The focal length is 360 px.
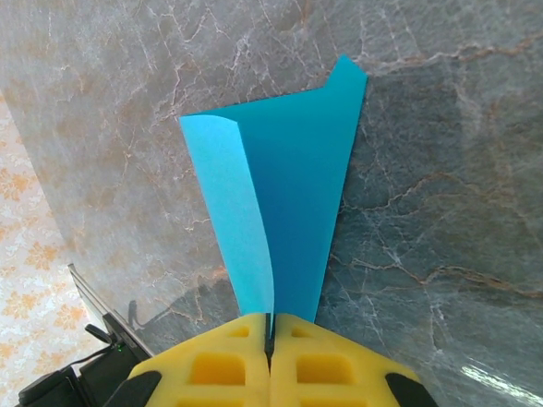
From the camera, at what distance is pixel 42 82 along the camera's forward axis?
335mm

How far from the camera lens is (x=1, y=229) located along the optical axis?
2.026 feet

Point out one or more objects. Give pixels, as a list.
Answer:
- paper (288,189)

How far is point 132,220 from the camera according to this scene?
0.286 metres

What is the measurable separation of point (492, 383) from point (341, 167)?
0.072 metres

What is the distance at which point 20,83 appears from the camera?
0.413 m

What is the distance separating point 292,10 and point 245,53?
0.026 meters

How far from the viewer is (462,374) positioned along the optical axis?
10.5 centimetres

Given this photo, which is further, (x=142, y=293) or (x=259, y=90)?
(x=142, y=293)

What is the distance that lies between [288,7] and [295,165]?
0.149 feet

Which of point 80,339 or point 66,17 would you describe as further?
point 80,339

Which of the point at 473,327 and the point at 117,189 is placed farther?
the point at 117,189

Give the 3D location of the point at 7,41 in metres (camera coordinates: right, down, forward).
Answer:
(-0.284, -0.174, 0.384)

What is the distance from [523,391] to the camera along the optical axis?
0.304 ft

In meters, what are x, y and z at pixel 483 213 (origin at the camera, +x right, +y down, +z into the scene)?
(0.049, 0.002, 0.083)

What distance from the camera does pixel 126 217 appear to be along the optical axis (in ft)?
0.973

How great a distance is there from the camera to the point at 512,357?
91 millimetres

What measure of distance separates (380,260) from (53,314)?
76.8 cm
